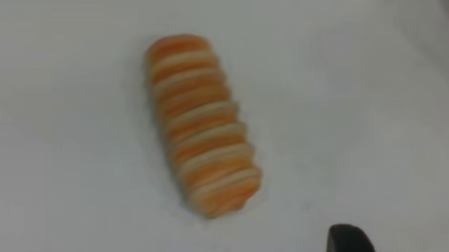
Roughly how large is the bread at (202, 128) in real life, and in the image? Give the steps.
Real span ~ 14.3 cm
Opposite edges: (171, 36), (230, 211)
Span in pixels = sqrt((230 - 171)**2 + (211 - 36)**2) = 185 px
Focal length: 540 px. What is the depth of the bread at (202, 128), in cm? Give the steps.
Distance = focal length * real span / span in pixels = 540 * 14.3 / 185 = 41.7 cm
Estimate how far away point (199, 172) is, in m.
0.39
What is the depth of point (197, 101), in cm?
40.0
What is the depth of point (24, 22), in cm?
44.0
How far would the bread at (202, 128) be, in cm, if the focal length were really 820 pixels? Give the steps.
Distance = focal length * real span / span in pixels = 820 * 14.3 / 185 = 63.4 cm
